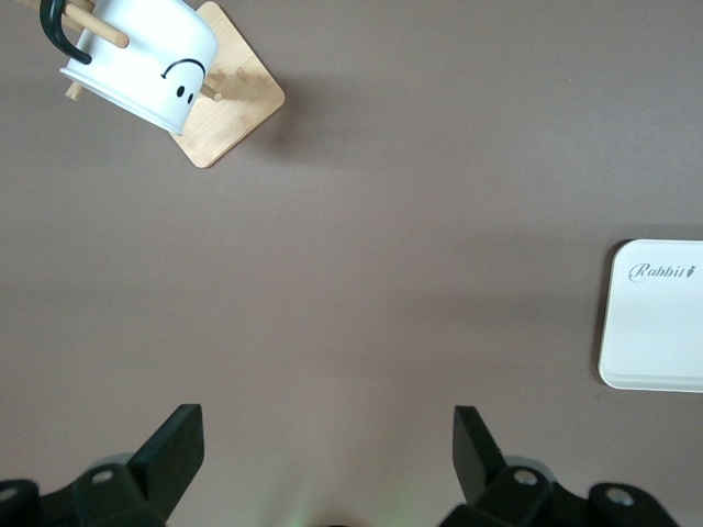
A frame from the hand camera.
Q1. Tell me the sideways distance I'd have to cover to line up with the black loop handle. Round it.
A1. left by 19 centimetres

Q2. Vertically, in the gripper's view, how far is the cup from the jaws' center line? Round it.
A2. up by 19 centimetres

Q3. Is the cup sitting left or right of the fingertips?
A3. left

Q4. Ignoring left-right and up-down, how far ahead of the fingers along the gripper's pointing direction is the black loop handle? Round it.
A4. 13 centimetres

